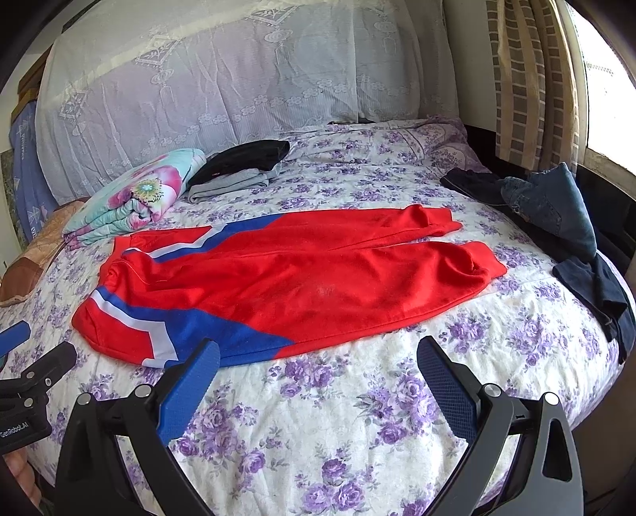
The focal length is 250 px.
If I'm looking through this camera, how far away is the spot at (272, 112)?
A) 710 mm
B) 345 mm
A)
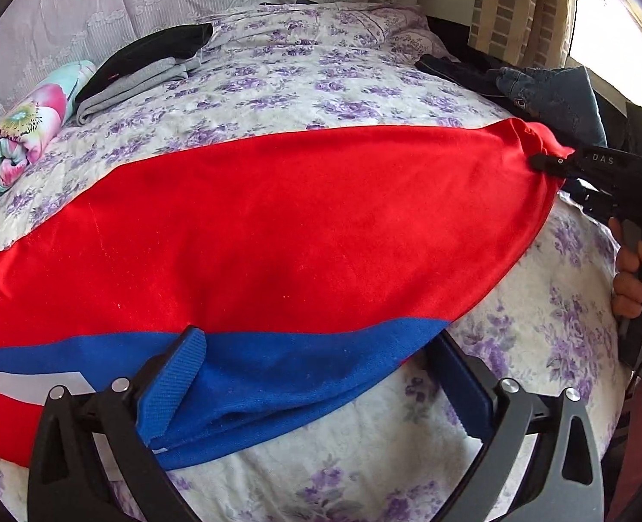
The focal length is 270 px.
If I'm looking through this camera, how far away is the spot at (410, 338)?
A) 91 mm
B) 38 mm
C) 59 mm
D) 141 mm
A)
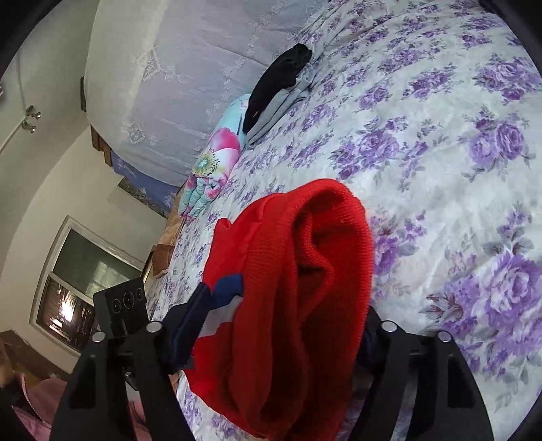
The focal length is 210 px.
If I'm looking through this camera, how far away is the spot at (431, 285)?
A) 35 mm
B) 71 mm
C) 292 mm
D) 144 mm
B)
